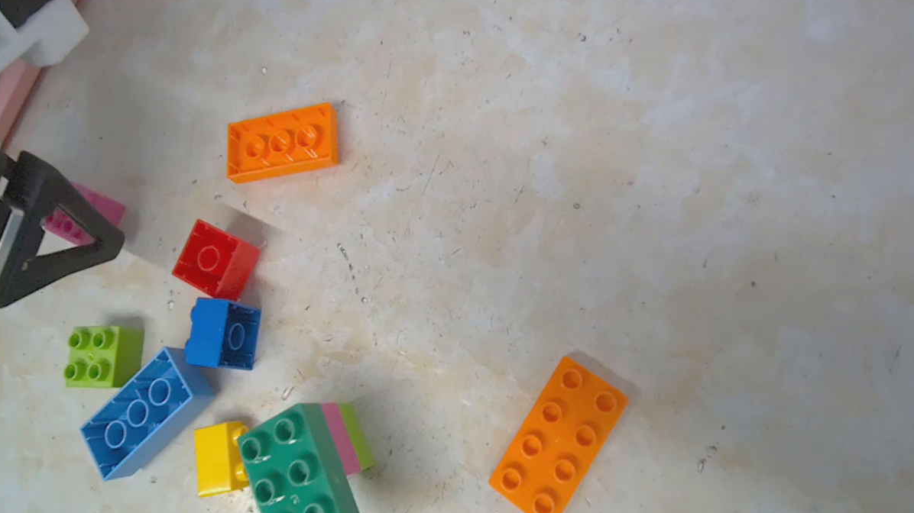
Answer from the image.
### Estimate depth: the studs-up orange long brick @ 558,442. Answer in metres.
approximately 0.220 m

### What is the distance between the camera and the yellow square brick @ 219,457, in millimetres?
approximately 255 mm

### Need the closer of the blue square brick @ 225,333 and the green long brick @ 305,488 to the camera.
the green long brick

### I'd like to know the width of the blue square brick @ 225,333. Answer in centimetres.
approximately 3.5 cm

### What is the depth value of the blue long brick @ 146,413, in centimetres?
approximately 26.6 cm

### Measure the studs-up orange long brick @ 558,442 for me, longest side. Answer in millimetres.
approximately 63 mm

